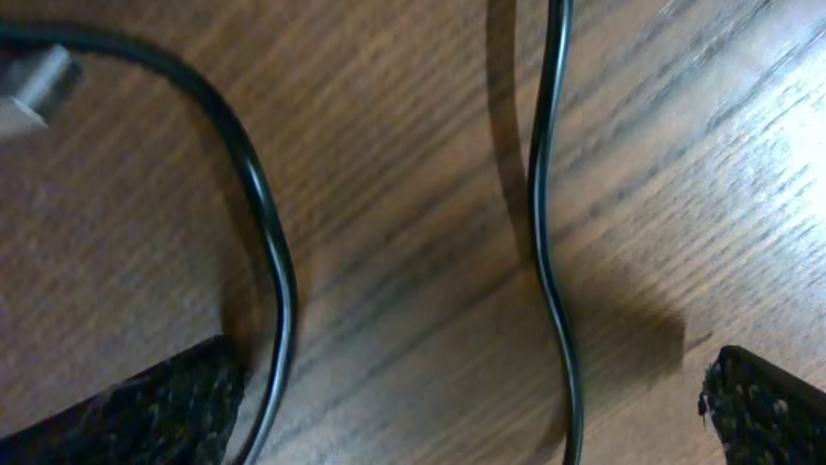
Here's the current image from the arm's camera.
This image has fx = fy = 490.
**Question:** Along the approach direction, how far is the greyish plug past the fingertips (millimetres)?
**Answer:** 8 millimeters.

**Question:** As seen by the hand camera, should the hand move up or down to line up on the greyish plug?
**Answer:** Up.

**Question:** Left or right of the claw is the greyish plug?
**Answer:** Left.

